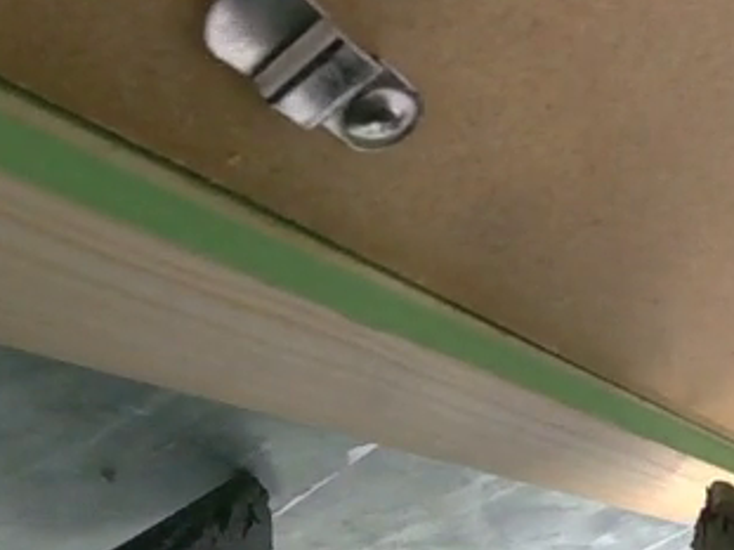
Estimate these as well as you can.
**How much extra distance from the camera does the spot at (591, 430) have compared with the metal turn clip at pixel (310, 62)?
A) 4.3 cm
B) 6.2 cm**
B

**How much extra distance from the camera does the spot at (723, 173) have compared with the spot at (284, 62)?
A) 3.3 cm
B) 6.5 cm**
A

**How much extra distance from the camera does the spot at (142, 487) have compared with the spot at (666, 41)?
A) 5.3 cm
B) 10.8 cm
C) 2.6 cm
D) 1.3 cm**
A

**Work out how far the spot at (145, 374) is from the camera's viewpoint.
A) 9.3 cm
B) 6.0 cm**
A

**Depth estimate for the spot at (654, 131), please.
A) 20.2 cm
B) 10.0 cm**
B

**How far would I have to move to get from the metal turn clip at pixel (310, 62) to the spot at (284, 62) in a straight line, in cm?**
0.2 cm

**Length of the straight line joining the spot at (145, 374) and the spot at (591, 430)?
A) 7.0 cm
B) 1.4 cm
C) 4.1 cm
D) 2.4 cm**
A

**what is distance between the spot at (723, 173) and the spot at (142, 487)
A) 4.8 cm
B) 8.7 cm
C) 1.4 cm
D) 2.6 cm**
B

